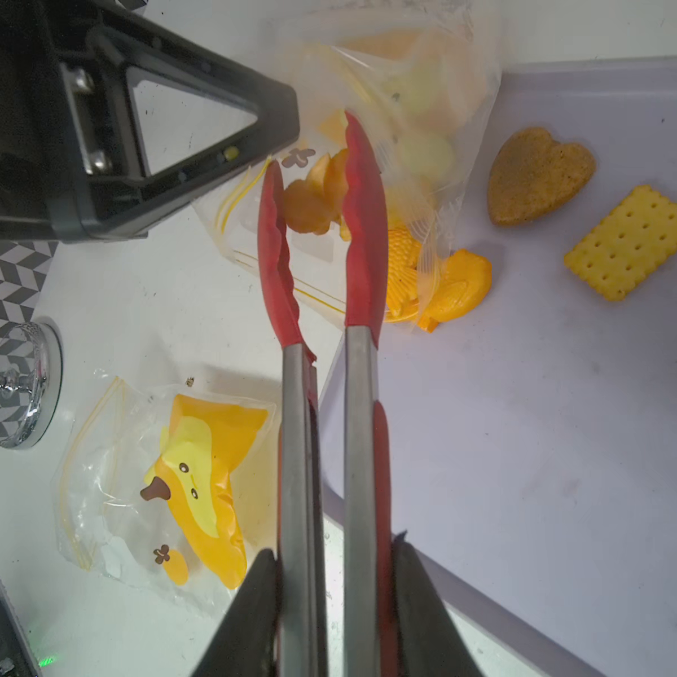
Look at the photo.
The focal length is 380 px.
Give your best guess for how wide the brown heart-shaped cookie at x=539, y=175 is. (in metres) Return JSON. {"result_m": 0.044}
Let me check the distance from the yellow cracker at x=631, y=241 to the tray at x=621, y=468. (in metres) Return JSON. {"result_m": 0.101}
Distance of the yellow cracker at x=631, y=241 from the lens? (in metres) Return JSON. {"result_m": 0.182}
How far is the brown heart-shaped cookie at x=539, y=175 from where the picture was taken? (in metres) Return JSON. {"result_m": 0.201}
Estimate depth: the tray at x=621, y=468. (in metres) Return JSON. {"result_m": 0.175}
